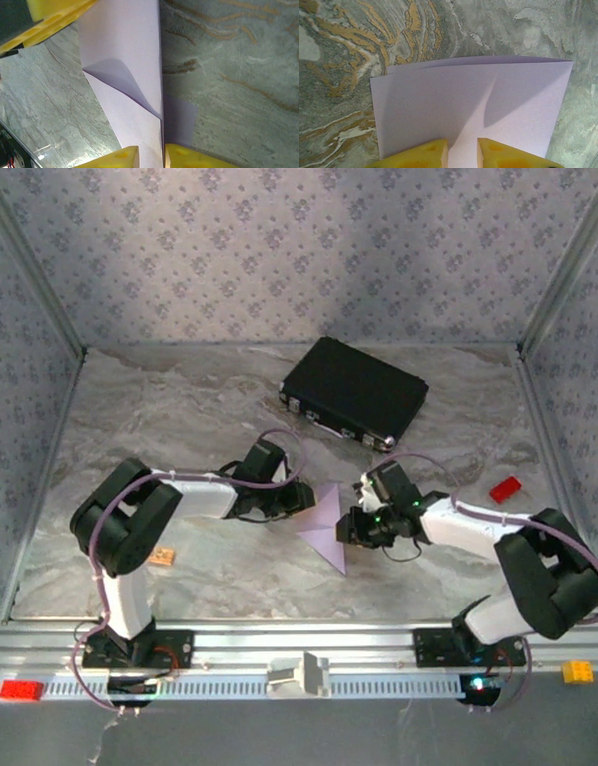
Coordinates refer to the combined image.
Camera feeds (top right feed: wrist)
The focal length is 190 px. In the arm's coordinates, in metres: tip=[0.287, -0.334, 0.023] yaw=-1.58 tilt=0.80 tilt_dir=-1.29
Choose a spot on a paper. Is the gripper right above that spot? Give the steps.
Paper: at (471, 101)
Where the gripper would land: (453, 144)
Error right in the image ≈ 0.012 m
Error up in the image ≈ 0.021 m
Image right, in the arm's axes = (cos(yaw), sin(yaw)) = (cos(-1.58), sin(-1.58)) = (-0.009, -1.000)
Image up, in the arm's axes = (-sin(yaw), cos(yaw)) = (1.000, -0.009)
Move = error right · image right + error up · image up = 0.012 · (-0.009, -1.000) + 0.021 · (1.000, -0.009) = (0.021, -0.012) m
Target = tip + move = (0.287, -0.334) + (0.021, -0.012) = (0.308, -0.346) m
Length of the move = √(0.021² + (-0.012)²) = 0.024 m
Lined up (within 0.02 m)? 0.024 ≥ 0.02, so no
